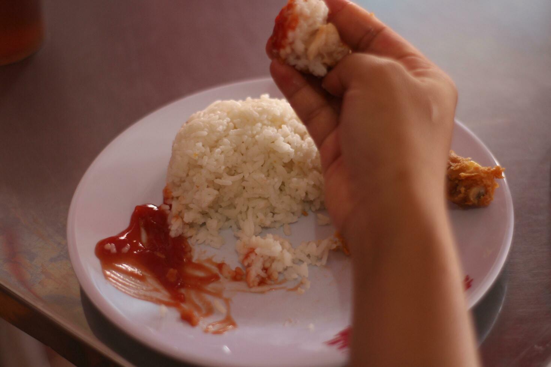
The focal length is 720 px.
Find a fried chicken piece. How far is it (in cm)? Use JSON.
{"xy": [471, 181], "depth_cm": 39.5}
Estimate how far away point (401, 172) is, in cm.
30.3
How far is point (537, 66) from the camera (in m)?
0.563
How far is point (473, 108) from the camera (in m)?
0.525
